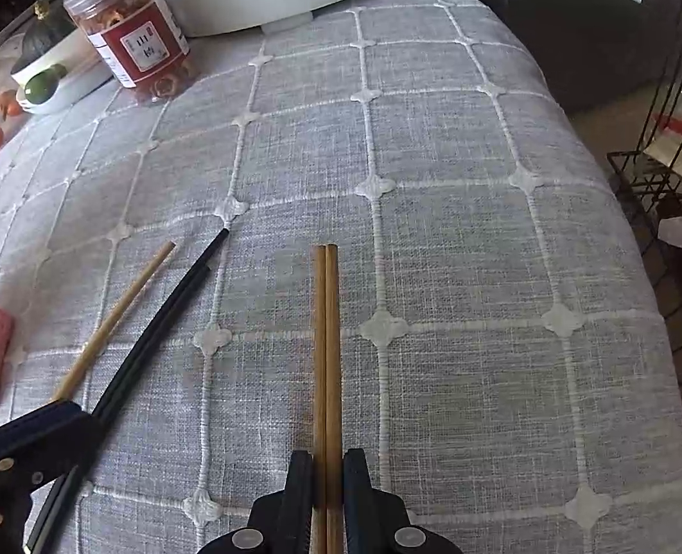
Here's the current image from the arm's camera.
Of the spot at pixel 196,517 and the spot at pixel 292,216, which sits deeper in the scene?

The spot at pixel 292,216

What's the camera depth reading for the spot at pixel 250,146?

21.0 centimeters

Estimate how far from the lens the spot at pixel 359,104 is.

20.9 centimeters

From this vantage point, how far off is the spot at pixel 240,76?

25.1 centimeters

Tell me how far into the scene the spot at pixel 318,363 sits, measured from the camera.

12.8 centimeters

Compute the depth of the spot at pixel 419,256 in camera coordinates.

15.9 centimeters

